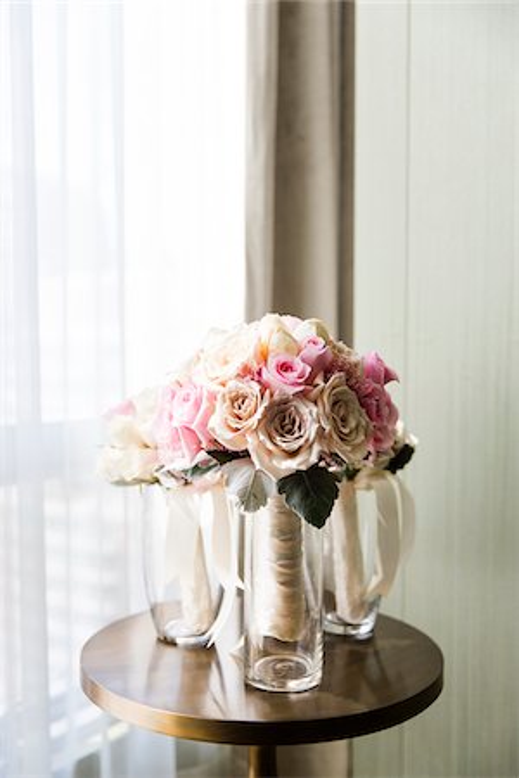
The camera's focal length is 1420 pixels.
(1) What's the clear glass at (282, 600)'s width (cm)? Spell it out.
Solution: nine centimetres
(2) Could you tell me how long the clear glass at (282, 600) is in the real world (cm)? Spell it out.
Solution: twenty-three centimetres
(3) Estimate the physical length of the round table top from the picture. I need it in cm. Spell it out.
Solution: forty-three centimetres
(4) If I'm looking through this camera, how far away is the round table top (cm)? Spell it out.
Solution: one hundred sixty-two centimetres
